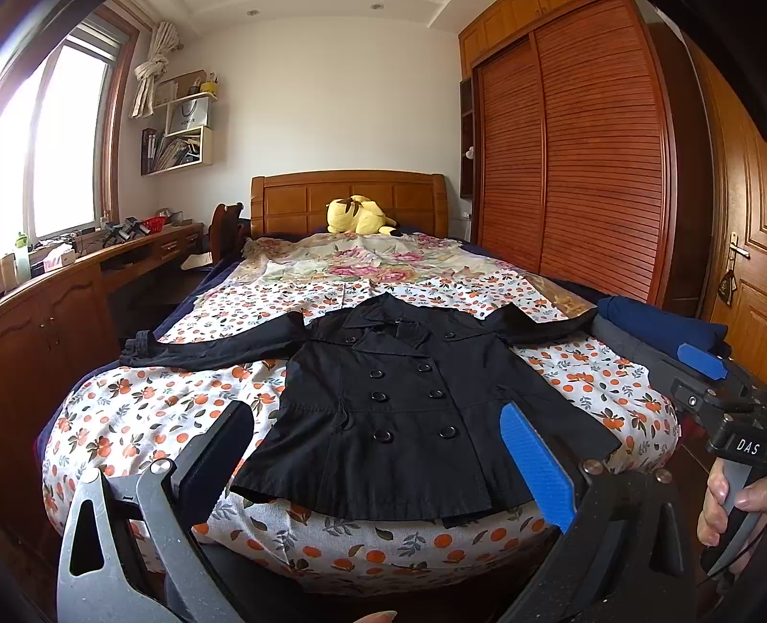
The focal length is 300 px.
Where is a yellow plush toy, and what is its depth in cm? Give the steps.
Location: (358, 215)
Edges: (327, 214), (384, 214)
Size in the image = 384 − 327 = 57 px
Physical size ≈ 36.0 cm
Depth = focal length × physical size ÷ size in the image = 300 × 36.0 ÷ 57 = 189.5 cm
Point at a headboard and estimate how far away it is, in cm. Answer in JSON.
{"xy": [286, 204], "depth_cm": 183.1}
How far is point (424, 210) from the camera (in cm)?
206.9
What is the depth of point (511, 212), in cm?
142.9
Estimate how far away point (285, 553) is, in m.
0.227
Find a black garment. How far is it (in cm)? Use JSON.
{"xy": [387, 429], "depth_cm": 36.5}
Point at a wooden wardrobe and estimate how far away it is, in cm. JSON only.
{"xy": [589, 191], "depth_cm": 80.8}
